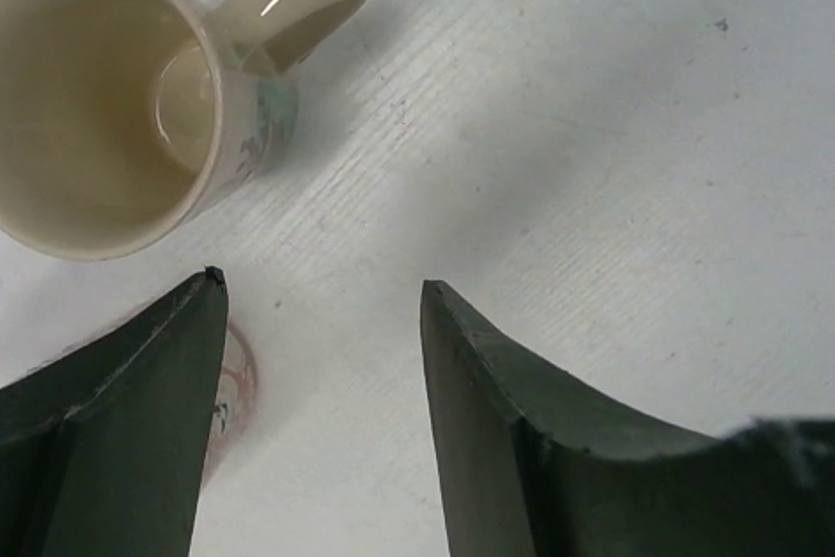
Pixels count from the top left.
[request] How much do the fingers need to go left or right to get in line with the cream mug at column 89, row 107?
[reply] 9.9 cm left
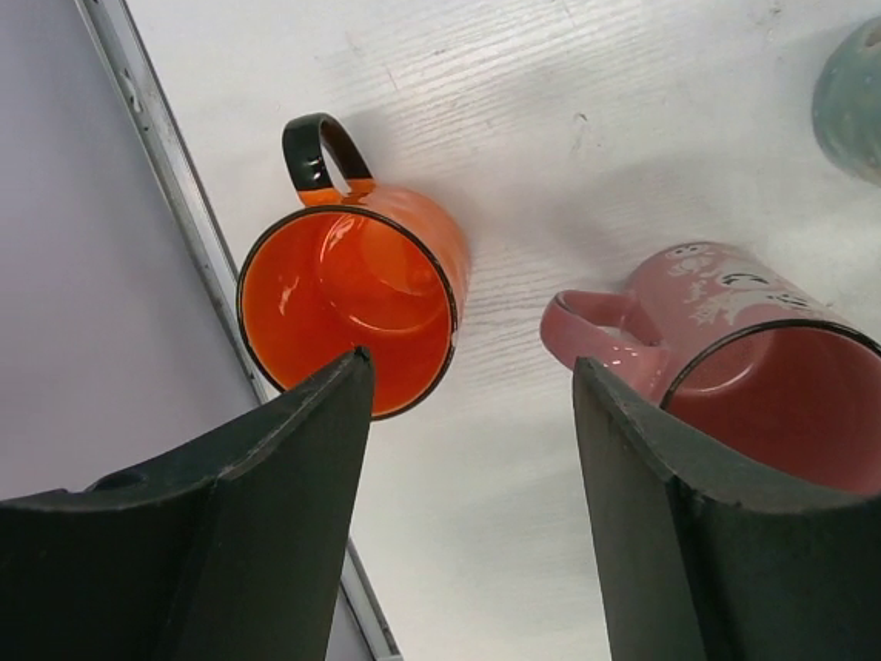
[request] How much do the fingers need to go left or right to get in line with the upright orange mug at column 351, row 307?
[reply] 6.8 cm left
